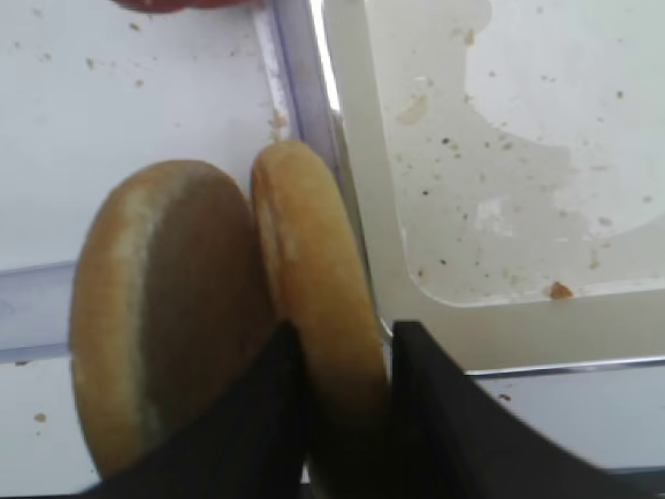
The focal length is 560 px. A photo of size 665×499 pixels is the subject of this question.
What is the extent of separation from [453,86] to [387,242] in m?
0.05

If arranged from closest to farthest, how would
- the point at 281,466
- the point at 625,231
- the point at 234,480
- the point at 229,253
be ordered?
the point at 234,480 → the point at 281,466 → the point at 229,253 → the point at 625,231

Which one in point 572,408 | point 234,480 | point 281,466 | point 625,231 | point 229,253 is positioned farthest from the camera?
point 572,408

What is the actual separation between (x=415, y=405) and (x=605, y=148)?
0.11m

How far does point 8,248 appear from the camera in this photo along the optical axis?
0.20m

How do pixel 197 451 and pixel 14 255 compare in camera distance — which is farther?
pixel 14 255

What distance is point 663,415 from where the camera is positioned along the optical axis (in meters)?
0.19

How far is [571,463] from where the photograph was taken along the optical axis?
0.216ft

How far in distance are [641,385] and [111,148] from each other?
188mm

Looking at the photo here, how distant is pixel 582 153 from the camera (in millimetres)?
160

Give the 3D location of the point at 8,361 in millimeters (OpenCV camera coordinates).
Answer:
(-122, 42, 219)

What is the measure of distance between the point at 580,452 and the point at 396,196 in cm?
11.4

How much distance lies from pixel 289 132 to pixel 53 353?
124 mm

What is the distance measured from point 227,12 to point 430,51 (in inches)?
2.33

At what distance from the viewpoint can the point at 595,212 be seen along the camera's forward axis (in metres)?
0.17

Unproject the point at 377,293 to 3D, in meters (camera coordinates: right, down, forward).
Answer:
(0.014, 0.014, 0.179)

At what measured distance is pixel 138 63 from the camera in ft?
0.56

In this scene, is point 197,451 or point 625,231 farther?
point 625,231

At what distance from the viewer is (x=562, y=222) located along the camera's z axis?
16.8 cm

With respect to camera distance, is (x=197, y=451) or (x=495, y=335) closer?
(x=197, y=451)

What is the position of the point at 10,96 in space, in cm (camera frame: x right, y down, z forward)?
(-10.0, -4.8, 17.9)

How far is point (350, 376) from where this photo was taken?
0.316 feet

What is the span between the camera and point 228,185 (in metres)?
0.15
